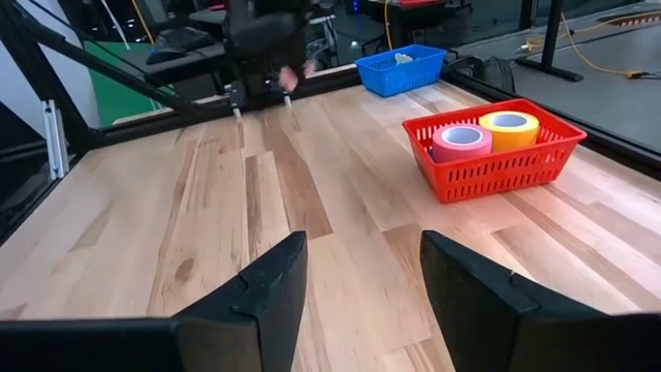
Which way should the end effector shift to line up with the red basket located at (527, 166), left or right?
Hmm, right.

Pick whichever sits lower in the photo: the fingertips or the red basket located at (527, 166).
In the photo, the fingertips appear lower than the red basket located at (527, 166).

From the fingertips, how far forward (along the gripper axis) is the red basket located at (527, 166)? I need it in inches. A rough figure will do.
9 inches.

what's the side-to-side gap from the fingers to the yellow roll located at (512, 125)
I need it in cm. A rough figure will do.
About 18 centimeters to the right.

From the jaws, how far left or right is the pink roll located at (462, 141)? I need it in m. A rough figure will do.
About 0.13 meters to the right.

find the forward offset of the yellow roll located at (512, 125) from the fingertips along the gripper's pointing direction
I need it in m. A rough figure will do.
About 0.27 meters, forward only.

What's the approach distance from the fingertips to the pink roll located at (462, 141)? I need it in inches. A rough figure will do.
Something like 10 inches.

